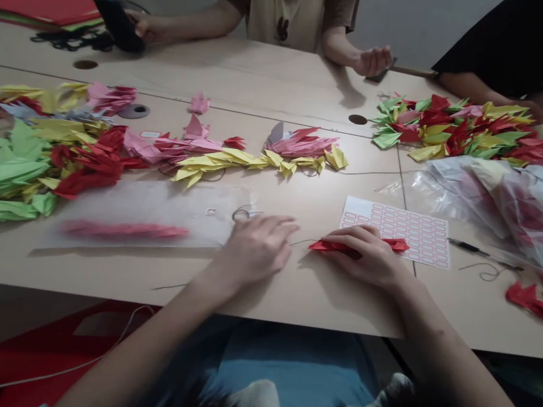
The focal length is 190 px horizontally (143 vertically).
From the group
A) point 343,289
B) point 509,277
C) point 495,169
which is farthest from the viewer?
point 495,169

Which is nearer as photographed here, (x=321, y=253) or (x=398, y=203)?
(x=321, y=253)

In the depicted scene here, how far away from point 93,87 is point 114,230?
437mm

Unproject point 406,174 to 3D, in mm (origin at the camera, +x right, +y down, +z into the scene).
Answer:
(304, -86, 399)

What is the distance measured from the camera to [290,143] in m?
0.38

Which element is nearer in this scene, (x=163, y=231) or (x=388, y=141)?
(x=163, y=231)

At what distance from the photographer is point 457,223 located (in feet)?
1.14

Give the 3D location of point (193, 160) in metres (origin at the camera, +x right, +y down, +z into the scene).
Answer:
(-0.130, -0.096, 0.330)

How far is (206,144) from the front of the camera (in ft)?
1.23

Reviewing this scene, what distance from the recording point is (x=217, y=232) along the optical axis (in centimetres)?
29.9

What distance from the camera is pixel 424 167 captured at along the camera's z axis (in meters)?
0.41

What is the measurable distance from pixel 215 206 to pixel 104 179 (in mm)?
183

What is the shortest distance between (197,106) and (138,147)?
0.614ft

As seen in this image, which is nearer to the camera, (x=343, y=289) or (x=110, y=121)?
(x=343, y=289)

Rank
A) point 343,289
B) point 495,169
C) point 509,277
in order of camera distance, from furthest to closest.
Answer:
point 495,169, point 509,277, point 343,289

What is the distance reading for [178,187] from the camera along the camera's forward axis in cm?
34.2

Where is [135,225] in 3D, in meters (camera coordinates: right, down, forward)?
(-0.190, 0.041, 0.284)

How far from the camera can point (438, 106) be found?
455 mm

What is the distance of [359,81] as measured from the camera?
59.4cm

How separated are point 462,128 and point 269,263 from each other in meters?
0.61

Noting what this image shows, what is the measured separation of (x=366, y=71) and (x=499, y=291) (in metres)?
0.71

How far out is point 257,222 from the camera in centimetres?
24.8

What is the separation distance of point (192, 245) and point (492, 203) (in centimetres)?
57.8
